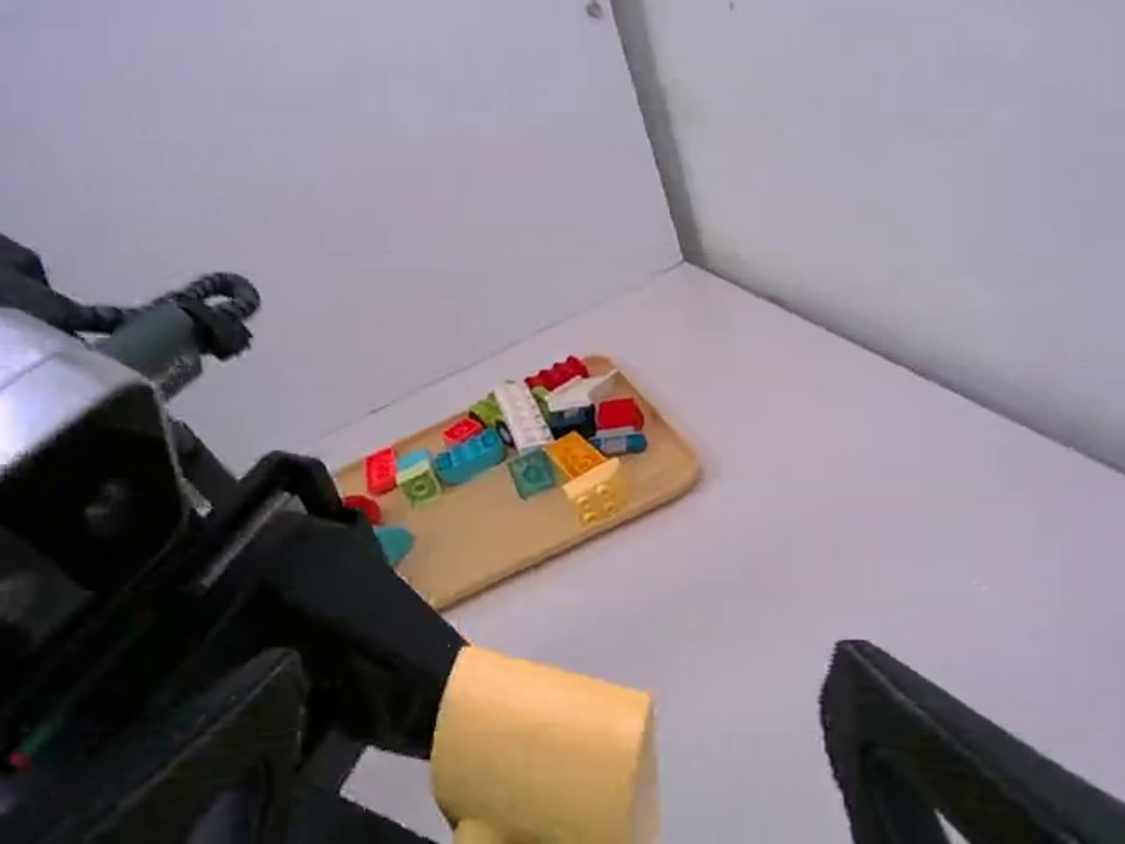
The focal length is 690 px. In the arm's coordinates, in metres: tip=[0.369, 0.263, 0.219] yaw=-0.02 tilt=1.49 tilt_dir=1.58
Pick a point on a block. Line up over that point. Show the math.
Block: at (542, 749)
Where the gripper would land: (588, 719)
Error right in the image ≈ -0.008 m
Error up in the image ≈ -0.002 m
Image right, in the arm's axes = (cos(yaw), sin(yaw)) = (cos(-0.02), sin(-0.02)) = (1.000, -0.020)
Image up, in the arm's axes = (-sin(yaw), cos(yaw)) = (0.020, 1.000)
Move = error right · image right + error up · image up = -0.008 · (1.000, -0.020) + (-0.002) · (0.020, 1.000) = (-0.008, -0.002) m
New position = tip + move = (0.369, 0.263) + (-0.008, -0.002) = (0.361, 0.261) m
Length of the move = √((-0.008)² + (-0.002)²) = 0.008 m
Lined up before moving (within 0.02 m)? 0.008 < 0.02, so yes
